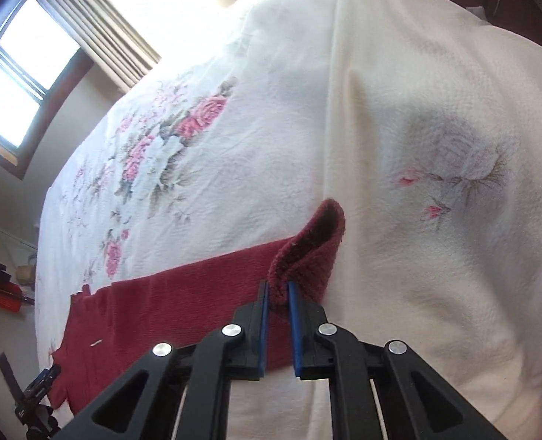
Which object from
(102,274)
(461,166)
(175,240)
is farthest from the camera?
(102,274)

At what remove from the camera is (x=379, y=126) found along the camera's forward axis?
7.18 inches

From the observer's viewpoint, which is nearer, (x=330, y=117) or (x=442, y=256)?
(x=442, y=256)

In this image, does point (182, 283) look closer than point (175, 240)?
Yes

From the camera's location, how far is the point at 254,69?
1.197 feet

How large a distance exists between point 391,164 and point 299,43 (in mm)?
279

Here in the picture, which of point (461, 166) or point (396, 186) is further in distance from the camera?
point (396, 186)

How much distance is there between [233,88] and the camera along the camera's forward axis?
1.241ft

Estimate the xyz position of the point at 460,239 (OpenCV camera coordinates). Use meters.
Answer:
(0.155, 0.014, 0.139)

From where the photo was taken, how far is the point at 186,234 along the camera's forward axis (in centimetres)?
28.8

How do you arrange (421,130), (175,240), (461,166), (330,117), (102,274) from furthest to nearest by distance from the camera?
1. (102,274)
2. (175,240)
3. (330,117)
4. (421,130)
5. (461,166)

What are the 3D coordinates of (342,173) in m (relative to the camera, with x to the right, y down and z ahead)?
(0.065, -0.043, 0.199)

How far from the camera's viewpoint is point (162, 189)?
0.357 m

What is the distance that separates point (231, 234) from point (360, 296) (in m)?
0.153

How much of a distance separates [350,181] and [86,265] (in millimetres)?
656

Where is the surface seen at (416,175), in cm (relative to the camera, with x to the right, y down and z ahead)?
(12.3, -3.9, 16.3)

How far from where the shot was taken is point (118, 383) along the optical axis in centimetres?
4.4

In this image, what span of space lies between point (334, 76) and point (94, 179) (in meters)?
0.811

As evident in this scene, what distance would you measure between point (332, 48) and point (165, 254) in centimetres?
36.8

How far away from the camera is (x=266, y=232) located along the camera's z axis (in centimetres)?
23.6

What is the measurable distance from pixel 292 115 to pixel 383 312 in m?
0.254

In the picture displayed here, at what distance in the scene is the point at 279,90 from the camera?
30.6cm

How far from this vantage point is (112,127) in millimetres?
730
